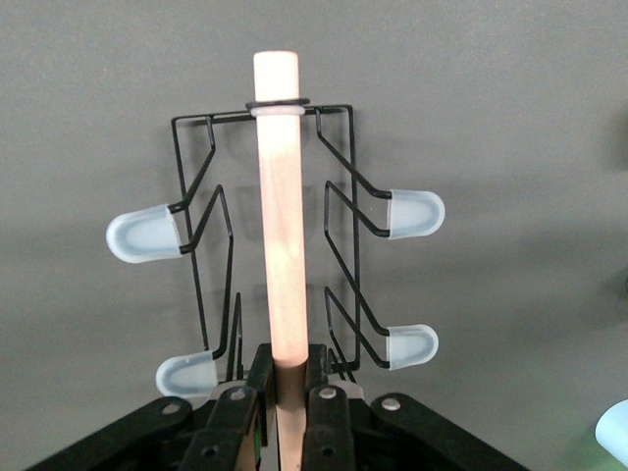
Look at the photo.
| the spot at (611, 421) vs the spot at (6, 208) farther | the spot at (611, 421) |
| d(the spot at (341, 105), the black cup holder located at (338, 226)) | 9.8 centimetres |
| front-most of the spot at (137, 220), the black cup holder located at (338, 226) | the spot at (137, 220) |
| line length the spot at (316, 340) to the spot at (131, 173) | 21.6 centimetres |
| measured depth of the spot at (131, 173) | 29.6 centimetres |
